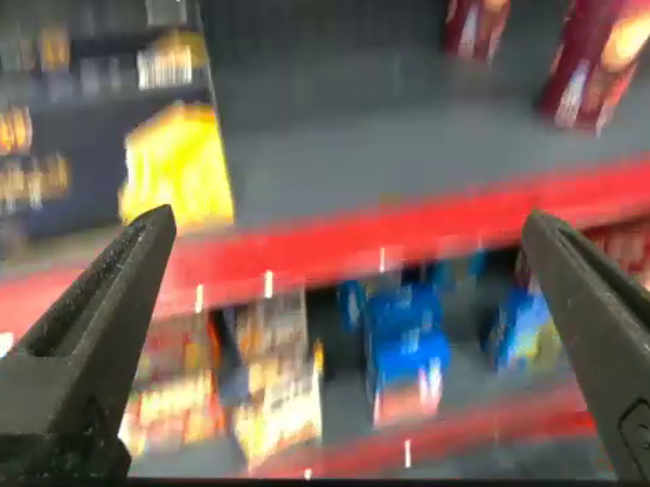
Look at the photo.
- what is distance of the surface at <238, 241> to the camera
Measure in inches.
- The depth is 12.2in.
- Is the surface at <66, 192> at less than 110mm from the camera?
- No.
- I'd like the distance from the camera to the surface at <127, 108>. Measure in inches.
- The surface at <127, 108> sits about 10.0in away.
